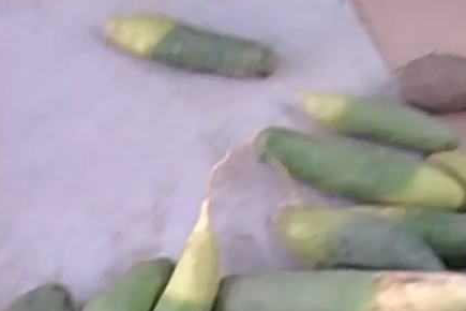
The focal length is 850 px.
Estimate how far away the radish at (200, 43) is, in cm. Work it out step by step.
Endpoints: (105, 22), (274, 70)
Actual size ≈ 22.4 cm
Size in pixels = √((274 − 105)² + (70 − 22)²) = 176 px
Depth = focal length × actual size ÷ size in pixels = 850 × 22.4 ÷ 176 = 108.2 cm
